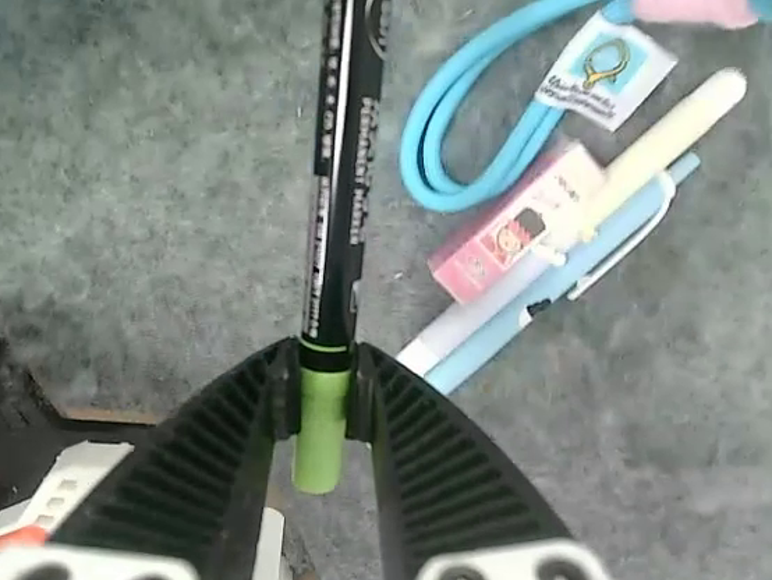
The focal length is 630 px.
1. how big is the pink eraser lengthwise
5.9 centimetres
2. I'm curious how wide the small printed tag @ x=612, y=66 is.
2.9 centimetres
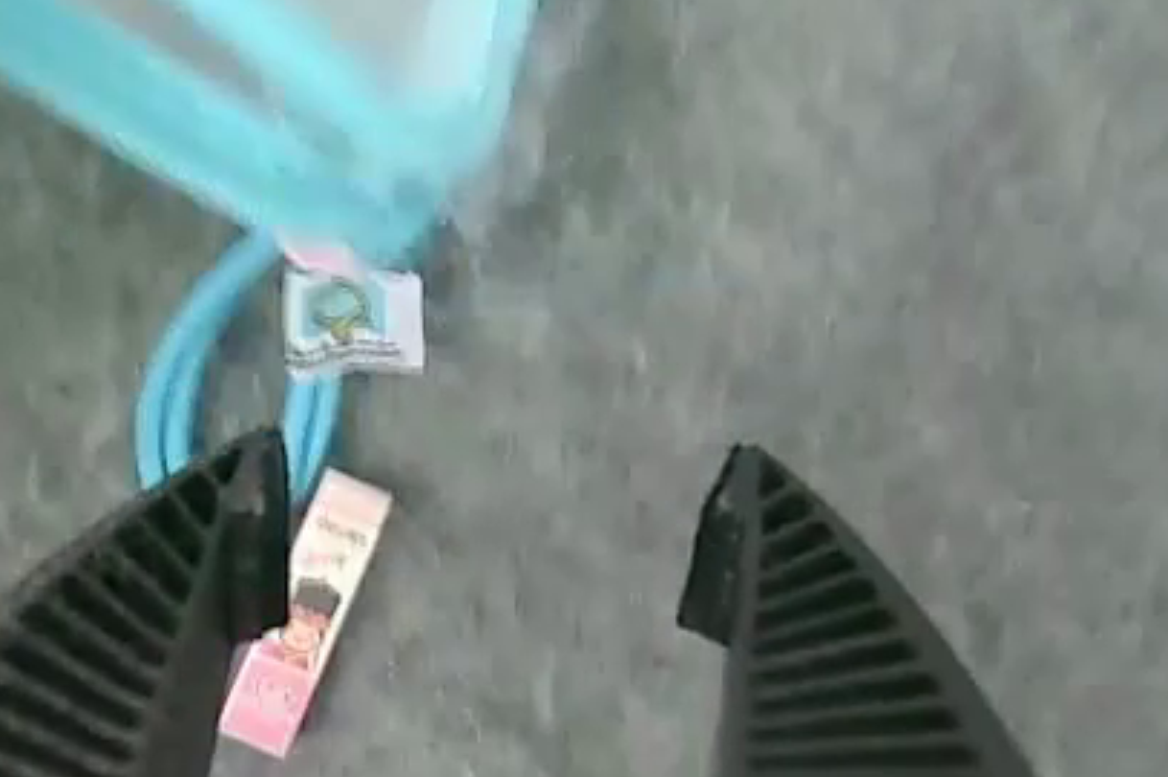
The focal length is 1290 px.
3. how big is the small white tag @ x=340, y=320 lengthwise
3.1 centimetres
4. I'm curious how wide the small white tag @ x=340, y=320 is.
2.1 centimetres
